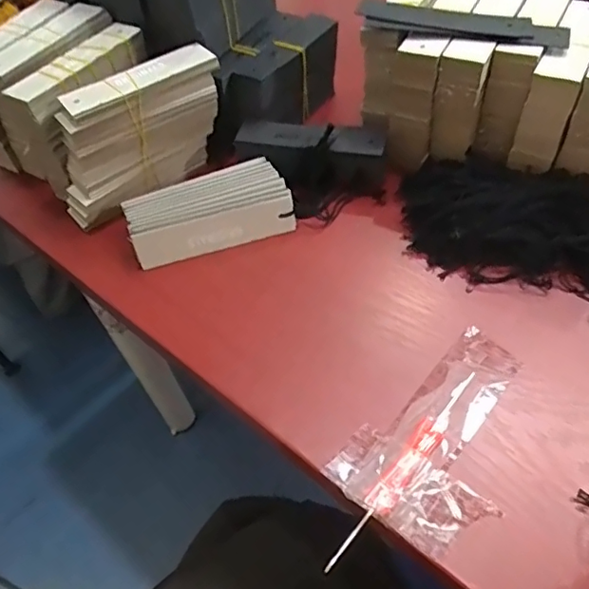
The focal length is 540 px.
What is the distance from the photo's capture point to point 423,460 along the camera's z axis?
308 millimetres

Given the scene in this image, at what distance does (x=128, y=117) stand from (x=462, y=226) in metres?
0.273

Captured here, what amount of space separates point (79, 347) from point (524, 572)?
111.5 centimetres

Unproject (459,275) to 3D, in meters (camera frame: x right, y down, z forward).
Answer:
(0.123, -0.015, 0.399)

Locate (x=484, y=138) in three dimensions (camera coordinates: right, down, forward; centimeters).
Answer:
(16.2, -13.3, 45.5)

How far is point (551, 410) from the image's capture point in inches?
12.74

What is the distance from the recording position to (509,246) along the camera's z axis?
0.384 metres

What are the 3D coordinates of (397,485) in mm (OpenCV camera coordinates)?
(57, 107, 298)

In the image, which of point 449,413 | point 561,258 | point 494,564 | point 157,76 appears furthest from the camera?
point 157,76

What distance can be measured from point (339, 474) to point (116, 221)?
28.8 centimetres

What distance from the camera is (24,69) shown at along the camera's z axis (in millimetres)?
434

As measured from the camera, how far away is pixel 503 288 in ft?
1.284

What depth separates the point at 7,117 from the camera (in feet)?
1.509

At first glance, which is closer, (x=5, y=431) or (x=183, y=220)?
(x=183, y=220)

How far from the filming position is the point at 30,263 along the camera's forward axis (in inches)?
45.59

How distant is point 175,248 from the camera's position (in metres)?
0.420

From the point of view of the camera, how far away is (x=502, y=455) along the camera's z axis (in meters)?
0.307

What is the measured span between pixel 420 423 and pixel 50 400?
3.751 ft

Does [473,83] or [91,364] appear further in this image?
[91,364]

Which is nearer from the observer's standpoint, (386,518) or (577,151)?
(386,518)

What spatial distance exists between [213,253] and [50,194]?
17.4cm

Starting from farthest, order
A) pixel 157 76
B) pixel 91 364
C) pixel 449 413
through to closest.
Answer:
pixel 91 364, pixel 157 76, pixel 449 413

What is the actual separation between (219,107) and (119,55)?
9.4cm
